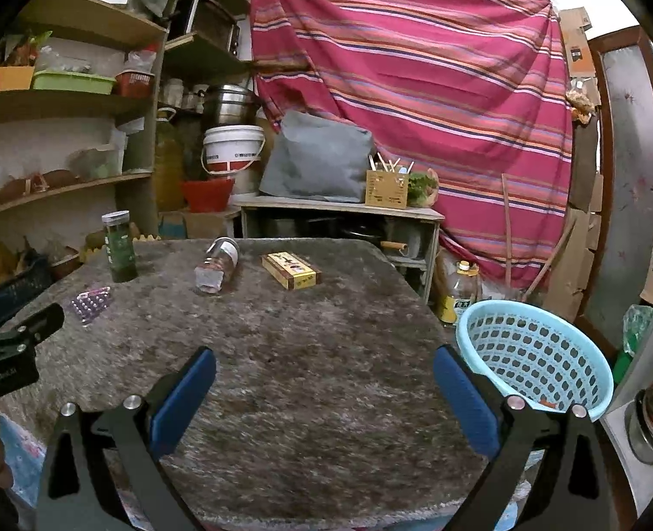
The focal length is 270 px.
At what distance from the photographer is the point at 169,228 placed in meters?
0.911

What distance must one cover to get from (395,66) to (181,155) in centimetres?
111.7

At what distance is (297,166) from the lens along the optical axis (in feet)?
3.309

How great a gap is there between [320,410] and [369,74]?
1377 mm

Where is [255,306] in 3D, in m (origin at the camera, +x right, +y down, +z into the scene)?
(-0.095, 0.054, 0.345)

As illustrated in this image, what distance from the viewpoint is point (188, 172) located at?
1124 millimetres

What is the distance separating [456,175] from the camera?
3.901ft

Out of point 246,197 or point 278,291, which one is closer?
point 278,291

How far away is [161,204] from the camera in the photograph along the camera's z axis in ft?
3.094

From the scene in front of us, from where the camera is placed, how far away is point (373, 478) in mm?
130

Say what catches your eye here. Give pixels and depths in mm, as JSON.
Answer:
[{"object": "basket", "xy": [532, 351], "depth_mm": 326}]

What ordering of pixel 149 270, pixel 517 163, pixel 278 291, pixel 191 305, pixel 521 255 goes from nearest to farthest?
pixel 191 305
pixel 278 291
pixel 149 270
pixel 517 163
pixel 521 255

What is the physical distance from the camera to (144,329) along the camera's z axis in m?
0.270

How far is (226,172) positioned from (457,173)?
3.677 ft

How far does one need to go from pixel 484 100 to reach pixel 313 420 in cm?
152.0

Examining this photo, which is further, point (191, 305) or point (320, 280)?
point (320, 280)

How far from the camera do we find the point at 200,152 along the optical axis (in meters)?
1.134

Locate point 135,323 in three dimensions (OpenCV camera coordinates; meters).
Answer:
(-0.253, 0.076, 0.278)
